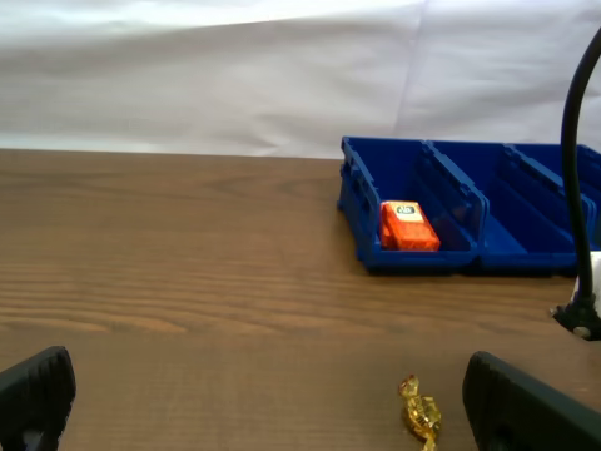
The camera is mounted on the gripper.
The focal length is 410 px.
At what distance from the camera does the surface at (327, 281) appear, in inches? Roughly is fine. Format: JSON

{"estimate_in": 15}

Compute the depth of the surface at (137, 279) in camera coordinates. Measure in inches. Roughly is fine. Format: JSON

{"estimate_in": 14}

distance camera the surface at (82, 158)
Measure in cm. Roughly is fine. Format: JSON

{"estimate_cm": 55}

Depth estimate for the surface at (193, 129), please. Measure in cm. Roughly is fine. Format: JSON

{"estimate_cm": 57}

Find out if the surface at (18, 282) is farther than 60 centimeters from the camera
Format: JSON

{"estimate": false}

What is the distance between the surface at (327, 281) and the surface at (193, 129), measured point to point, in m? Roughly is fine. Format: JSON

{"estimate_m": 0.32}

